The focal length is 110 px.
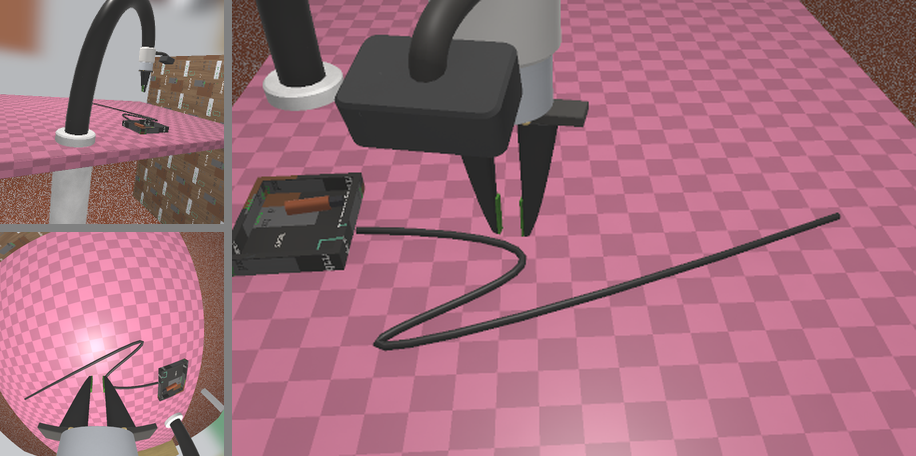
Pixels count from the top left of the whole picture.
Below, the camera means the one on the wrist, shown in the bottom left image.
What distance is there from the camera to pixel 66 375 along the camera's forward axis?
249 millimetres

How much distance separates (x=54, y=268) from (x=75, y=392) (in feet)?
1.06

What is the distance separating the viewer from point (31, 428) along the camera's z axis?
316 millimetres

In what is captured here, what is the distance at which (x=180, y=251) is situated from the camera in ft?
0.64

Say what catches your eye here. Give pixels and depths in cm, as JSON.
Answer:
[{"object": "plug", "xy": [169, 387], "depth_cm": 28.3}, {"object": "tray", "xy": [172, 378], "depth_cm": 28.7}]

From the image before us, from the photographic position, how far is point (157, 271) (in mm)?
209

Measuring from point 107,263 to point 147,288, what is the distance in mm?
106

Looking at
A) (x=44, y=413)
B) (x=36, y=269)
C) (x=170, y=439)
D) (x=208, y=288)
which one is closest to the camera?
(x=36, y=269)

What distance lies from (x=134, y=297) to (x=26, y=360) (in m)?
0.32

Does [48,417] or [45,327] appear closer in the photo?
[45,327]

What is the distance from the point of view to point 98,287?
20.8cm

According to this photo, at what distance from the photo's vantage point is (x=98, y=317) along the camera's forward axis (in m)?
0.23

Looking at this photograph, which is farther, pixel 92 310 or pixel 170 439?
pixel 170 439

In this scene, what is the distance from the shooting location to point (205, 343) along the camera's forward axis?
1.19 meters

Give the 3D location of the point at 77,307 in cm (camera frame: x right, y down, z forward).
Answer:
(-7.2, -7.7, 21.5)

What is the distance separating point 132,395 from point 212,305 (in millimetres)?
1773

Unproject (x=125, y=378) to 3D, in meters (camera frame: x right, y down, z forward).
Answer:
(0.035, 0.087, 0.270)

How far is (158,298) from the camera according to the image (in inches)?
8.95
